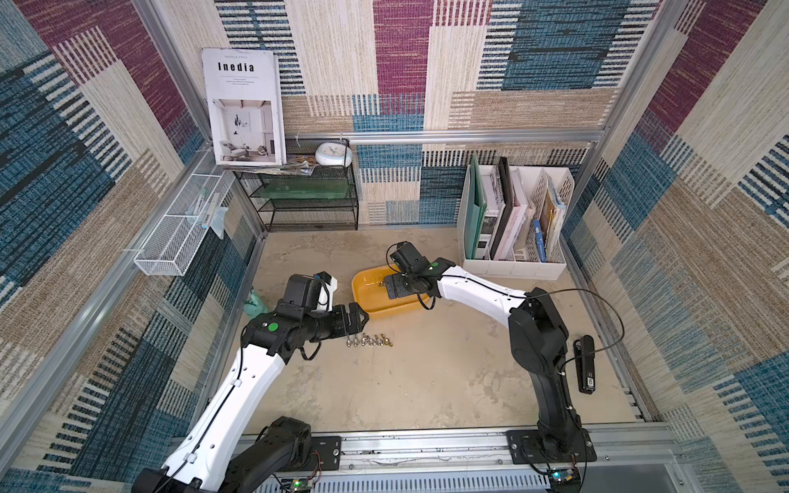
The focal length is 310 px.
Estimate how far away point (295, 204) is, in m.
1.171
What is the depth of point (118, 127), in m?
0.639
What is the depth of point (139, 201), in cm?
69.2
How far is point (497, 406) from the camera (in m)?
0.822
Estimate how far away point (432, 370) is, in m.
0.877
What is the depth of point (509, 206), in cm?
85.0
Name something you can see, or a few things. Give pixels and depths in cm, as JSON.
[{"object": "black wire shelf rack", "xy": [282, 194], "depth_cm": 95.1}, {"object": "white file organizer box", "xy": [517, 218], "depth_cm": 95.8}, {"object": "black binder", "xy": [503, 162], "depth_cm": 97.2}, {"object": "Inedia white magazine", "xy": [248, 127], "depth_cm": 80.0}, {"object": "green folder", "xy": [476, 212], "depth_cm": 85.6}, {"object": "white round clock", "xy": [326, 153], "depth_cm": 91.8}]
